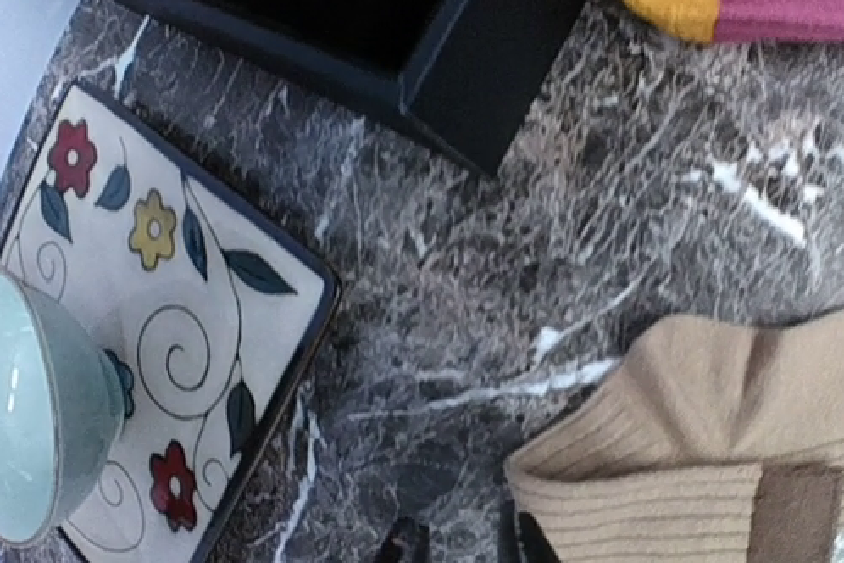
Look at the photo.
Q1. Suppose someone nudged the tan sock located at [690, 494] closer to the gripper. In the camera's view, would it shift left or right?
A1. left

Q2. In a horizontally flipped, selfie-style version of this photo, is the tan sock located at [690, 494] on the left or right?
A2. left

